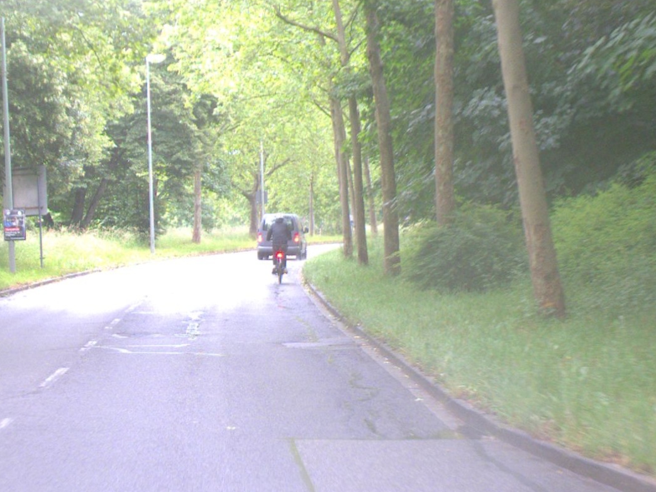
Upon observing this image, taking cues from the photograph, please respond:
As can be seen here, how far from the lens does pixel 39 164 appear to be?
230 ft

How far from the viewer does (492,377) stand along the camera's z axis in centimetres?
1771

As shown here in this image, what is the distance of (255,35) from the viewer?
190ft

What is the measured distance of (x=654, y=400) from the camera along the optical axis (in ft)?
47.3

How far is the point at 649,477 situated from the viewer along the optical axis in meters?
12.0

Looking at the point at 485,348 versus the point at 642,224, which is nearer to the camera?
the point at 485,348

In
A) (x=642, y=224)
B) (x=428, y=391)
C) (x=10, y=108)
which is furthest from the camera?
(x=10, y=108)

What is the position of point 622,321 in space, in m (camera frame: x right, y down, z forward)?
(3.05, 0.77, 22.45)

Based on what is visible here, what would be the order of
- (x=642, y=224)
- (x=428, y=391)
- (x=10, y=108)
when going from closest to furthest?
(x=428, y=391) → (x=642, y=224) → (x=10, y=108)

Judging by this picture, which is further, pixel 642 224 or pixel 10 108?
pixel 10 108

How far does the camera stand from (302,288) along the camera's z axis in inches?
2089

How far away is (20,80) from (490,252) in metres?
35.3

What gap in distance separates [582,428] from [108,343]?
49.2 feet

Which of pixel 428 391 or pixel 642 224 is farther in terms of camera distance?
pixel 642 224

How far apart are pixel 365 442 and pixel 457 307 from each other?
13102 millimetres

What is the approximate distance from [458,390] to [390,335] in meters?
8.41

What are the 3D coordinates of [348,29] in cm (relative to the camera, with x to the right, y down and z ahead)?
(56, -577, 5789)

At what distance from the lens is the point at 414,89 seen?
151 feet

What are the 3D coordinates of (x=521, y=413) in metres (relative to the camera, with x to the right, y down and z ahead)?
(1.35, 1.16, 15.14)

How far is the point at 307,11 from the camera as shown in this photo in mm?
55649

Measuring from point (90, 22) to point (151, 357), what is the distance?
22.8 metres

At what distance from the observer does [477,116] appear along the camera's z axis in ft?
135

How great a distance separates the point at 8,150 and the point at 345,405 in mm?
47076
